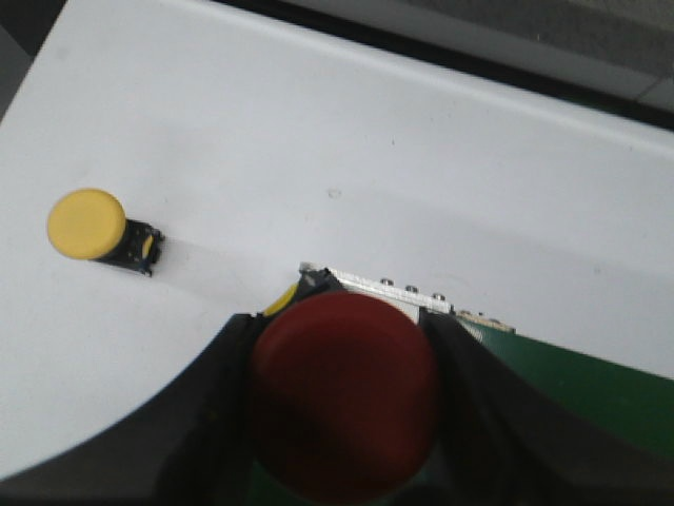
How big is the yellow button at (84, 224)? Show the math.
Physical size ≈ 3.7 cm
Endpoints: (47, 224), (125, 224)
Size in the image = 125 − 47 = 78 px
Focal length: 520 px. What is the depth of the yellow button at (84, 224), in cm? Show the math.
Distance from the camera = focal length × physical size ÷ size in the image = 520 × 3.7 ÷ 78 = 24.7 cm
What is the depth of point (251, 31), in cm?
37.8
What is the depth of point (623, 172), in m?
0.36
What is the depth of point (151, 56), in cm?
36.9
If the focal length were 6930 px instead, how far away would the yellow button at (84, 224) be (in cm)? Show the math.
Distance from the camera = focal length × physical size ÷ size in the image = 6930 × 3.7 ÷ 78 = 328.7 cm
